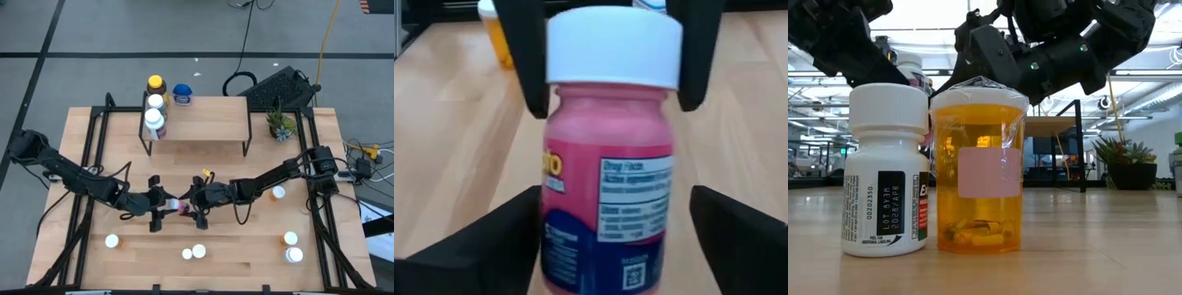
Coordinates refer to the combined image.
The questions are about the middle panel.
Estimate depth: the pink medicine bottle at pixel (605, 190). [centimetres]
7.6
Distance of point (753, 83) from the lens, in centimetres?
27.8
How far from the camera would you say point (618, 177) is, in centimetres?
7.6
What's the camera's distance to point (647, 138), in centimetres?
7.9
